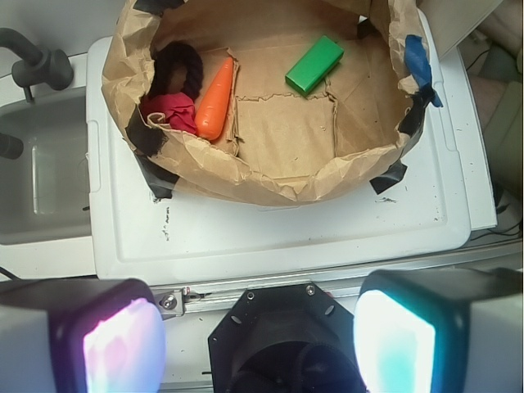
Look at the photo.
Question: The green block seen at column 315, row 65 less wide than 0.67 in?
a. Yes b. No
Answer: b

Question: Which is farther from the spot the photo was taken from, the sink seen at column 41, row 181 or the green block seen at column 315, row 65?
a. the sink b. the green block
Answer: a

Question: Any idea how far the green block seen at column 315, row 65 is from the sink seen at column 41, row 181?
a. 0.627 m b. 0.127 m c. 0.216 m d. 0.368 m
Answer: d

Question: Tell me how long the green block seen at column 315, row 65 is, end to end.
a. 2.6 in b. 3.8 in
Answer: a

